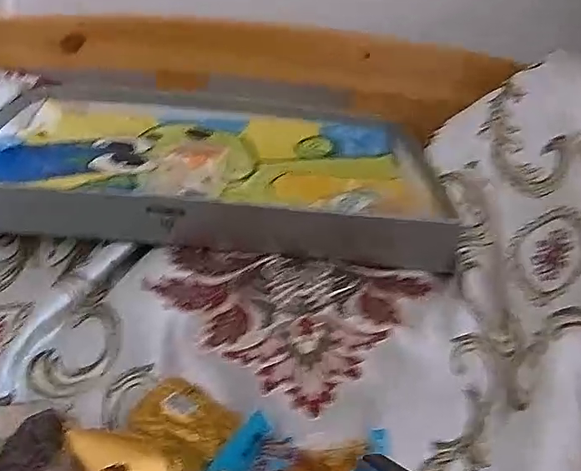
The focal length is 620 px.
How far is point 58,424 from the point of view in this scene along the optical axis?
0.796ft

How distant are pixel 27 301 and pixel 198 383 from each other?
0.119 m

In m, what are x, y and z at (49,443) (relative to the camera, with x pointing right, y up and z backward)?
(-0.096, -0.084, -0.230)

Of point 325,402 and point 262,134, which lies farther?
point 262,134

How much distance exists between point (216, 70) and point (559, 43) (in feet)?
1.316

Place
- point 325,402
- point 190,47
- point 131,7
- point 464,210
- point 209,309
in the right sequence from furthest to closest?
point 131,7
point 190,47
point 464,210
point 209,309
point 325,402

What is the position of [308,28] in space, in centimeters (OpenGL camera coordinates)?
(2.4, 20.1, -58.9)

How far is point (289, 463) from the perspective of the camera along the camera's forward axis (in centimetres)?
26.9

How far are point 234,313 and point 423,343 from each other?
107 millimetres

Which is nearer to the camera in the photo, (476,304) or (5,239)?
(476,304)

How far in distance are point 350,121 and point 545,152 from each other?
21.4cm

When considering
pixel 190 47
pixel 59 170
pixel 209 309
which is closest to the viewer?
pixel 209 309

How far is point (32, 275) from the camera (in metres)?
0.376

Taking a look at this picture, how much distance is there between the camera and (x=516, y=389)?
330mm

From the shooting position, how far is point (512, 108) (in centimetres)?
49.9

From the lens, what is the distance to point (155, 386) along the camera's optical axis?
0.987 ft

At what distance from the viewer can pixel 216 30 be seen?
58.1cm

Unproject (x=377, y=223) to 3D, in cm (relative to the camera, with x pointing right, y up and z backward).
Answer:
(5.3, 0.8, -37.8)

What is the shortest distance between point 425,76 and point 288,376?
0.386 metres

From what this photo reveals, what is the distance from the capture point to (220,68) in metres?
0.593

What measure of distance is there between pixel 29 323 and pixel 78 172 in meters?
0.200

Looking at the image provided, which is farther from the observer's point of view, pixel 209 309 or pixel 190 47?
pixel 190 47

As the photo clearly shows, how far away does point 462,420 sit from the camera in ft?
1.017
